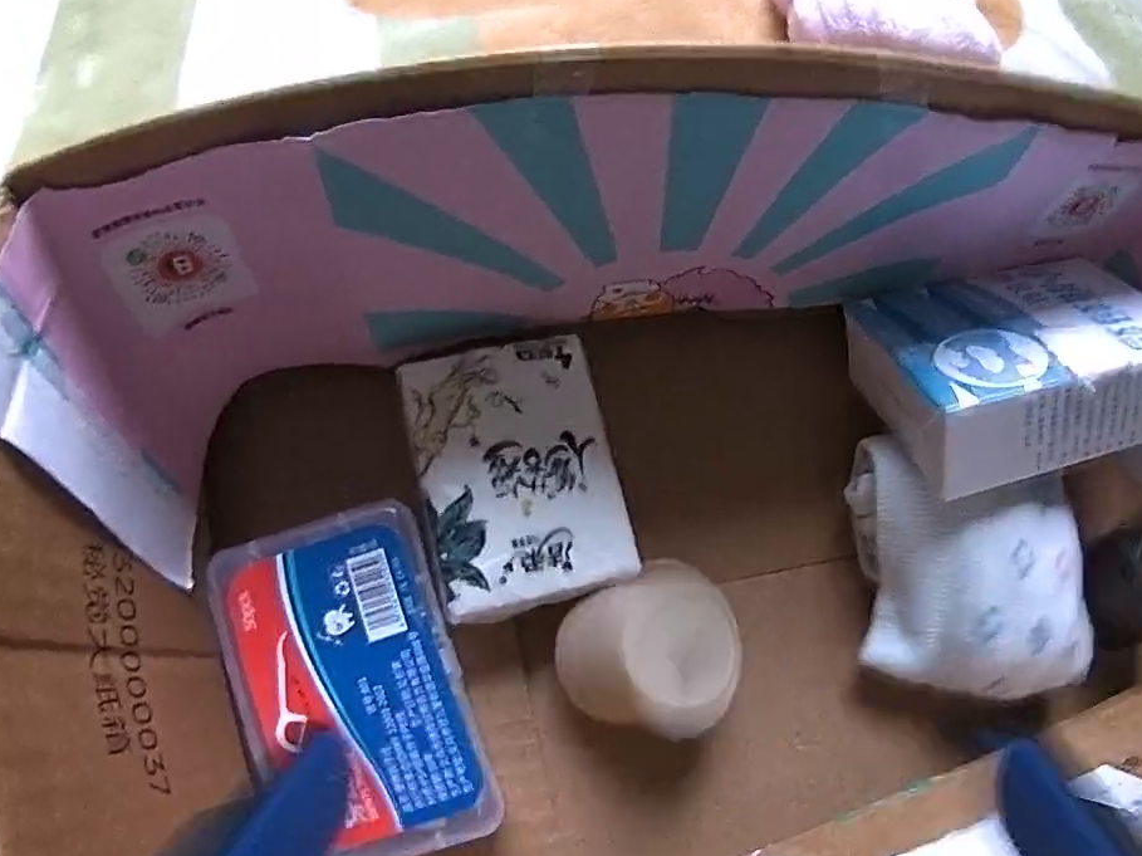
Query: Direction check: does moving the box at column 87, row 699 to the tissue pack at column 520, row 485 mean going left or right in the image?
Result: Right.
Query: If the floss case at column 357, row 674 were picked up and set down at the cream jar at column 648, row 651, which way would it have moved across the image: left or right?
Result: Right.
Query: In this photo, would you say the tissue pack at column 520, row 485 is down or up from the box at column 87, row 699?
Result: Up.
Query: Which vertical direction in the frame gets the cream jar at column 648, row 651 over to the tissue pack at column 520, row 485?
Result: Up.
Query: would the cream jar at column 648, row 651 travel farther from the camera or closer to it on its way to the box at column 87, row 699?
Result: Closer.
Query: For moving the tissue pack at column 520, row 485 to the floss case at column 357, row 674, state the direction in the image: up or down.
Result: Down.
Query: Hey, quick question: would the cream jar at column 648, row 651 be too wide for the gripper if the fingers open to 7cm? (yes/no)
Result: No.
